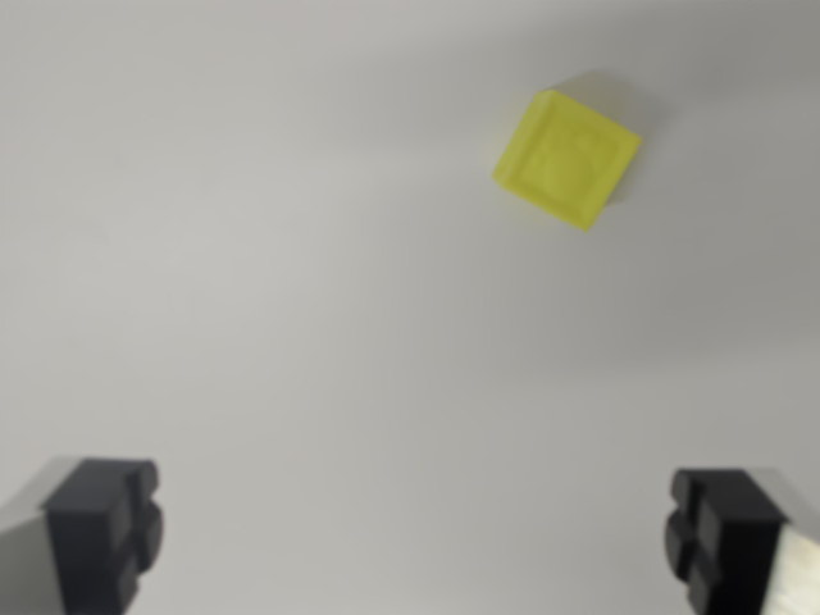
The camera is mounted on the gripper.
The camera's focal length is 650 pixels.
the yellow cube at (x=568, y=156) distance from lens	33.5 centimeters
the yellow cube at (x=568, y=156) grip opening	5.9 centimeters
